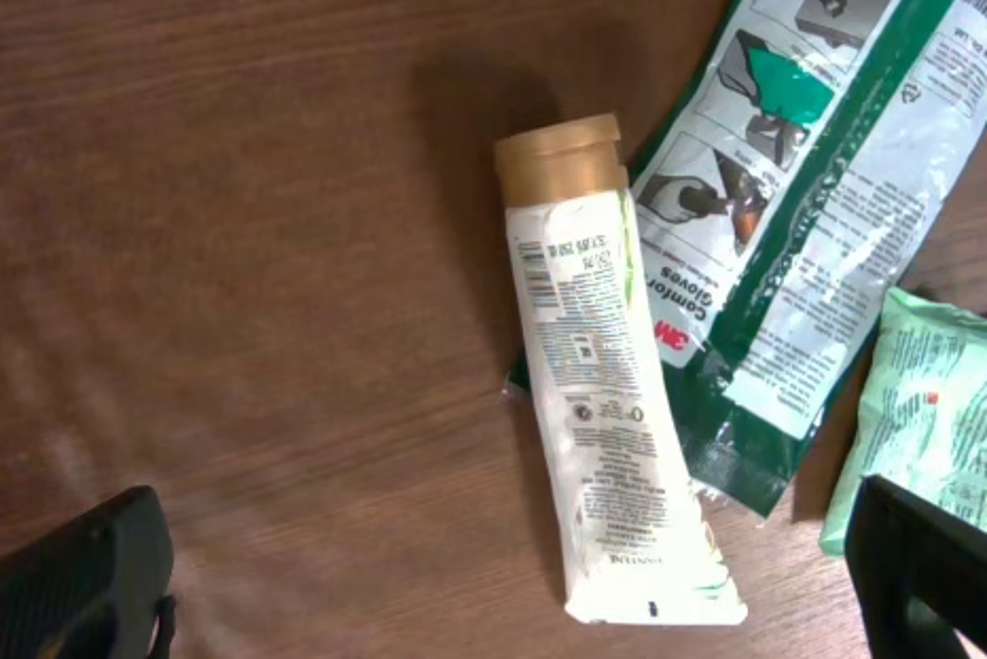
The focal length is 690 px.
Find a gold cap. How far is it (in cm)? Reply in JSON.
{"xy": [560, 159], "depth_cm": 24.0}
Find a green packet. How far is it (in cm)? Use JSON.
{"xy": [949, 405], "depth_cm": 29.3}
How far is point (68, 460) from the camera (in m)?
0.269
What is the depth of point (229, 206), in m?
0.269
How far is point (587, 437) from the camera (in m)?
0.270
